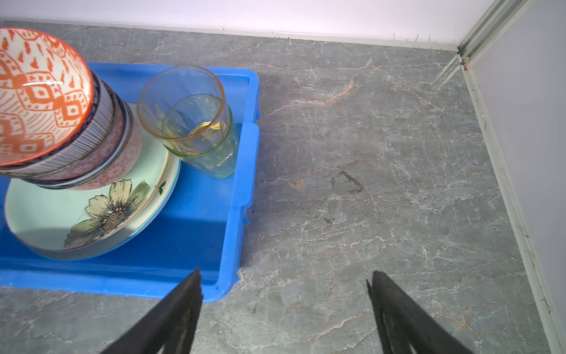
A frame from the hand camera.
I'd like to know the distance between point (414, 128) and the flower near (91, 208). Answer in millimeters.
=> 487 mm
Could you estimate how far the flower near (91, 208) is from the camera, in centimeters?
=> 25 cm
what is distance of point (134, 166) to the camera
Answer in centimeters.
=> 27 cm
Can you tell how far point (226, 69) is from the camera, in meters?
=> 0.26 m
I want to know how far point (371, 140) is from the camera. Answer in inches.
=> 13 in
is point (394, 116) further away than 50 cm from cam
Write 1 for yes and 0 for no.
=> 0
